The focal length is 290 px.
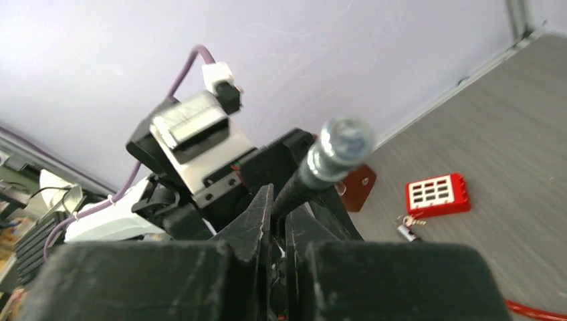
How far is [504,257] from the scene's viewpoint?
42.6 cm

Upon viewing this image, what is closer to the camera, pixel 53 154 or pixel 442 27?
pixel 442 27

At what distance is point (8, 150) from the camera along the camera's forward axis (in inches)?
24.89

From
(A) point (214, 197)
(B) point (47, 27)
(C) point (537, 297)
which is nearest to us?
(A) point (214, 197)

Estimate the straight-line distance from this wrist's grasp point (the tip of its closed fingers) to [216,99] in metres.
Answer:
0.08

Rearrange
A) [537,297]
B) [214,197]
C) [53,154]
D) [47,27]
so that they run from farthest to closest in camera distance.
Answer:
[53,154]
[47,27]
[537,297]
[214,197]

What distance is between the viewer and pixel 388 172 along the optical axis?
2.153 ft

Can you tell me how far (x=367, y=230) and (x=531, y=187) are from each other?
28.4 centimetres

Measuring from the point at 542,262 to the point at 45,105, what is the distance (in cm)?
93.7

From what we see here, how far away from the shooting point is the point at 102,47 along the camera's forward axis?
567mm

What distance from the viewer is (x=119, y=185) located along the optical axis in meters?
0.77

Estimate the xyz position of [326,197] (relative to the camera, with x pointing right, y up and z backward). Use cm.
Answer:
(3.1, -2.7, -21.4)

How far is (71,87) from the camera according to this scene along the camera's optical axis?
1.978ft

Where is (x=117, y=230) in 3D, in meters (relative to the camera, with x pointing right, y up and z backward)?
(-0.221, -0.091, -0.378)

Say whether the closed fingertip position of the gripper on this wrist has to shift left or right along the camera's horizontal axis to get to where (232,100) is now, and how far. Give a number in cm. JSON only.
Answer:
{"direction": "left", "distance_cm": 3.2}

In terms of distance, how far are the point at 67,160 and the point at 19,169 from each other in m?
0.09

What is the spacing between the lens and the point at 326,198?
0.21m

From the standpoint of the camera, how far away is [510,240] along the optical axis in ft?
1.43

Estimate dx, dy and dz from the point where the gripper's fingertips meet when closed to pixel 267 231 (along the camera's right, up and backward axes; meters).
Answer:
(-0.002, -0.005, 0.057)

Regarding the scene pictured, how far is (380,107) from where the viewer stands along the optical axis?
2.439 feet

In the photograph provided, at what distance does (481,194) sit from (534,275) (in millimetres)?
144

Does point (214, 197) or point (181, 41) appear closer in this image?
point (214, 197)

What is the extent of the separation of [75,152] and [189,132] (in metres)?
0.68

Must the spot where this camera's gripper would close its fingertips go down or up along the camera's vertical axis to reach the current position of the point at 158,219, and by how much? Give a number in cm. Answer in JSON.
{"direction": "down", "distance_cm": 4.9}

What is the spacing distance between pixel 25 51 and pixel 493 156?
2.966 feet

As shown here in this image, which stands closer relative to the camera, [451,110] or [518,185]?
[518,185]

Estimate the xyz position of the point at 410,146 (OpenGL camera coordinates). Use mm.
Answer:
(288, 34, -660)
